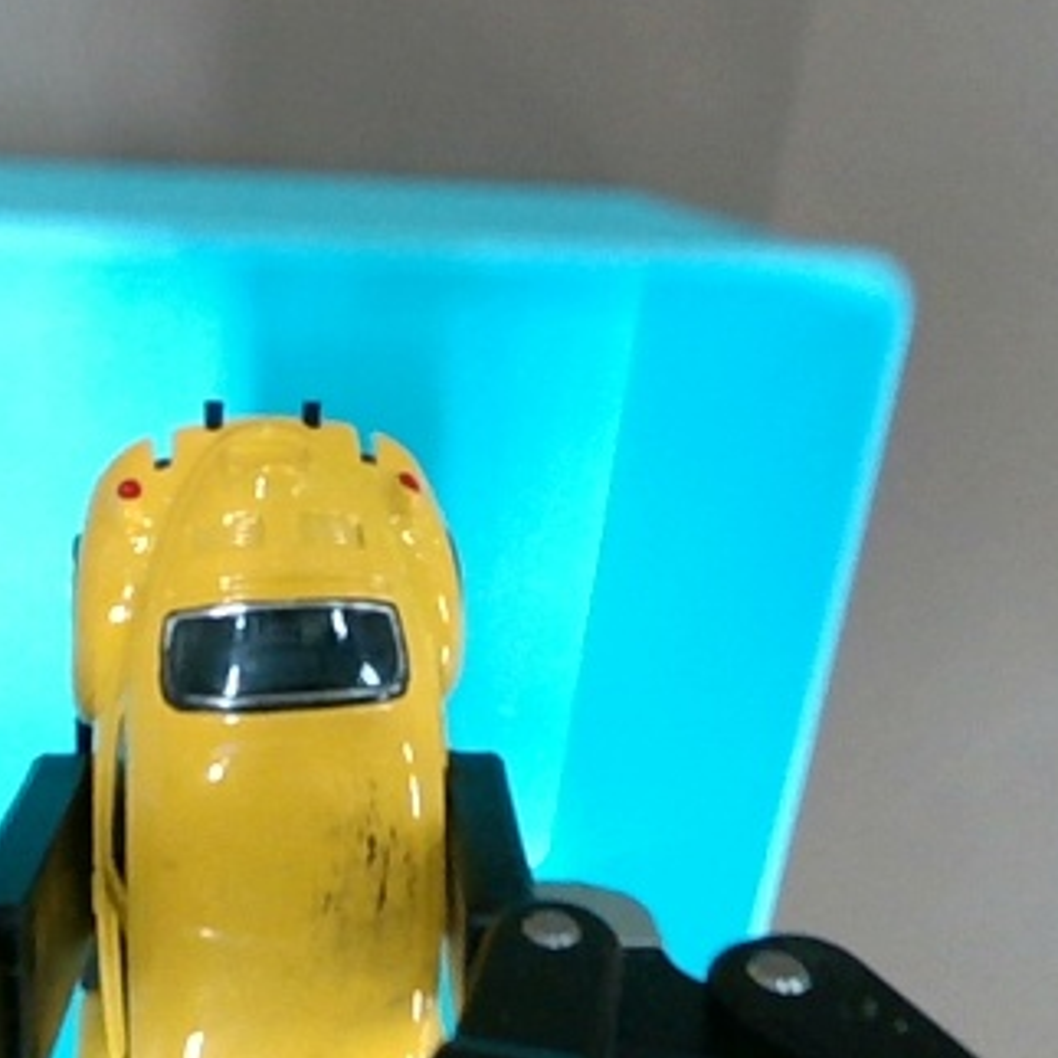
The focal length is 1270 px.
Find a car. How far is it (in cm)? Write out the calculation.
Pixel: (266, 771)
Edge pixels: (90, 759), (450, 759)
Size in the image = 450 - 90 = 360 px
Actual size ≈ 3.8 cm
Depth = focal length × actual size / size in the image = 1270 × 3.8 / 360 = 13.4 cm
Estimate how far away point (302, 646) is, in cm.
12.9
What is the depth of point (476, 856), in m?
0.133
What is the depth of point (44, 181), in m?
0.266
